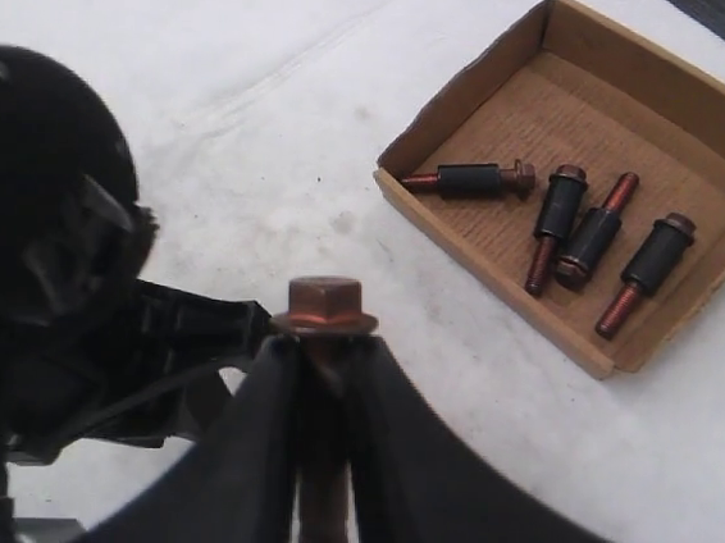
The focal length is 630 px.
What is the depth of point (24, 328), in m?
0.172
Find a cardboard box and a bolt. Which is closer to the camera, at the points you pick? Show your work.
Cardboard box: pixel (568, 89), depth: about 37.8 cm
Bolt: pixel (659, 255), depth: about 31.4 cm
Compare the depths: 31.4 < 37.8
Closer: bolt
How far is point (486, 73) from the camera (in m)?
0.371
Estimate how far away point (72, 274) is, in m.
0.162
